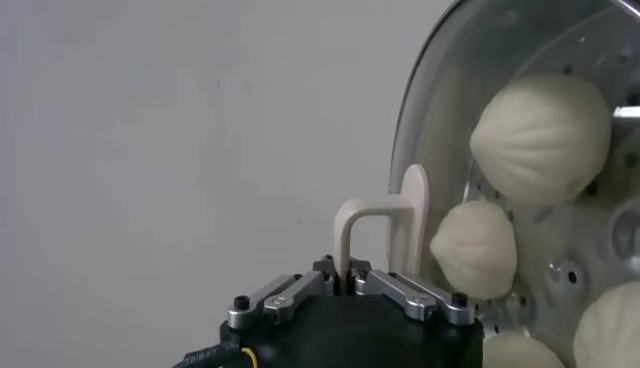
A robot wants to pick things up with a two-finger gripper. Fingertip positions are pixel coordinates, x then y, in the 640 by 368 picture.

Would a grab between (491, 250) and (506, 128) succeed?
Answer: No

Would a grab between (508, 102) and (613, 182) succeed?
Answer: Yes

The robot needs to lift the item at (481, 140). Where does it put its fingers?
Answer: [[533, 217], [553, 65]]

